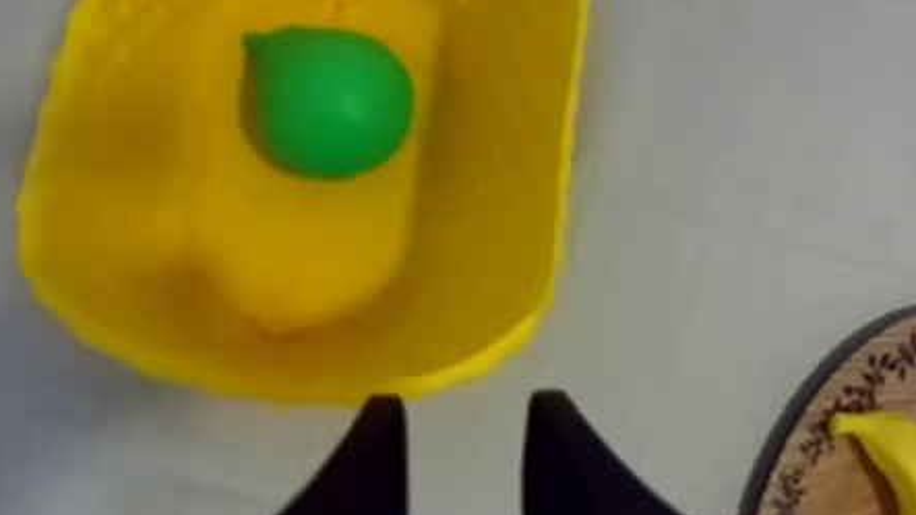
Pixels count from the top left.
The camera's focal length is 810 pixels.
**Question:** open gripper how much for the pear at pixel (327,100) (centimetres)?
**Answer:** 7

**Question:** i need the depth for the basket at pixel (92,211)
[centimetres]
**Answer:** 29

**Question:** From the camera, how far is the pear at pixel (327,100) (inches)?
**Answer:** 14

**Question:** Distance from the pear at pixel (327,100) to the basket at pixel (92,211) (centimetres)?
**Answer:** 11

